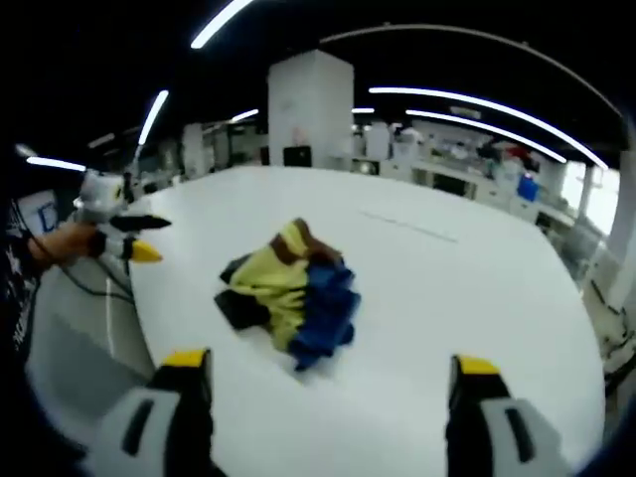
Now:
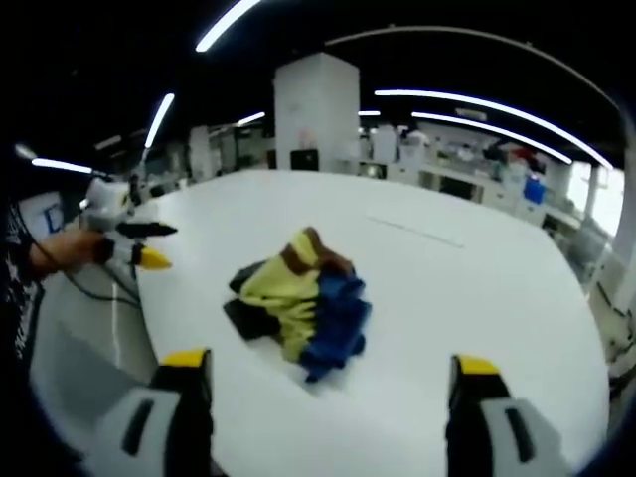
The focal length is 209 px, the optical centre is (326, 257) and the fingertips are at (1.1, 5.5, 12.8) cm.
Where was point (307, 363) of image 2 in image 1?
[296, 352]
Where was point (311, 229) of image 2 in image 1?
[300, 220]
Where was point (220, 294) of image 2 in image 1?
[211, 286]
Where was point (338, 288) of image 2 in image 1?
[327, 278]
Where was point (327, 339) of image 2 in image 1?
[316, 328]
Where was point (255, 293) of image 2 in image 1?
[245, 282]
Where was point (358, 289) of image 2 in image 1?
[347, 280]
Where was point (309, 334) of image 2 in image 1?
[298, 323]
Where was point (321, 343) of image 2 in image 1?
[310, 332]
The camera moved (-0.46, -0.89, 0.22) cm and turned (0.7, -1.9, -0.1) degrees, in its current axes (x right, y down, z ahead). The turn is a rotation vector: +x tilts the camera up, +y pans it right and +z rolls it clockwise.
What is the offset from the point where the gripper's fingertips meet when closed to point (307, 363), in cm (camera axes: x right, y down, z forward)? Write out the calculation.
Same point in image 1: (296, 352)
Lens distortion: small
Without the rotation = (296, 352) rotated by (-0.7, 1.9, 0.1) degrees = (303, 355)
Disparity in y = 355 - 363 = -8 px, too small to triangulate
Depth by eye ≈ 18.2 cm
Right of the camera ≈ -1.8 cm
Down from the camera ≈ 10.1 cm
Offset = (right, down, depth) - fingertips = (-1.8, 10.1, 18.2) - (1.1, 5.5, 12.8) = (-2.9, 4.6, 5.4) cm
Between the fingers? no
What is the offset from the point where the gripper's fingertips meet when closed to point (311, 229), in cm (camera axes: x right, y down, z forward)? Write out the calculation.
Same point in image 1: (300, 220)
Lens distortion: small
Without the rotation = (300, 220) rotated by (-0.7, 1.9, 0.1) degrees = (307, 223)
Disparity in y = 223 - 229 = -6 px, too small to triangulate
Depth by eye ≈ 25.6 cm
Right of the camera ≈ -1.8 cm
Down from the camera ≈ -3.6 cm
Offset = (right, down, depth) - fingertips = (-1.8, -3.6, 25.6) - (1.1, 5.5, 12.8) = (-2.9, -9.1, 12.8) cm
Between the fingers? no
